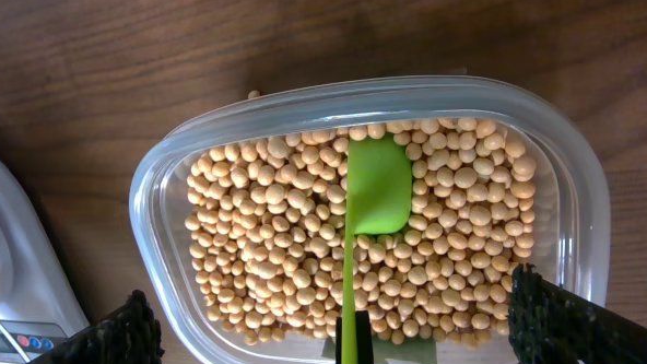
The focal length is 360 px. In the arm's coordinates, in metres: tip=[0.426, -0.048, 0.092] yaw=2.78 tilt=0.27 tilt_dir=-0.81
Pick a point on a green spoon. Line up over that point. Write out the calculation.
Green spoon: at (378, 210)
Where the gripper would land: (351, 238)
Gap right in the picture ≈ 0.010 m
Gap up in the picture ≈ 0.014 m
Picture right, in the arm's axes = (cos(yaw), sin(yaw)) = (cos(2.78), sin(2.78)) = (-0.935, 0.354)
Picture up, in the arm's axes = (-sin(yaw), cos(yaw)) = (-0.354, -0.935)
Move = gap right × picture right + gap up × picture up = 0.010 × (-0.935, 0.354) + 0.014 × (-0.354, -0.935) = (-0.014, -0.010) m
Target = tip + move = (0.426, -0.048) + (-0.014, -0.010) = (0.412, -0.058) m
Length of the move = √((-0.014)² + (-0.010)²) = 0.017 m
Already lined up (within 0.02 m)? 0.017 < 0.02, so yes
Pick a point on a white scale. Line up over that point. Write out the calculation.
White scale: at (28, 314)
Where the gripper would land: (351, 238)
Gap right in the picture ≈ -0.253 m
Gap up in the picture ≈ -0.114 m
Picture right, in the arm's axes = (cos(yaw), sin(yaw)) = (cos(2.78), sin(2.78)) = (-0.935, 0.354)
Picture up, in the arm's axes = (-sin(yaw), cos(yaw)) = (-0.354, -0.935)
Move = gap right × picture right + gap up × picture up = -0.253 × (-0.935, 0.354) + (-0.114) × (-0.354, -0.935) = (0.277, 0.017) m
Target = tip + move = (0.426, -0.048) + (0.277, 0.017) = (0.703, -0.031) m
Length of the move = √(0.277² + 0.017²) = 0.278 m
Already lined up (within 0.02 m)? 0.278 ≥ 0.02, so no
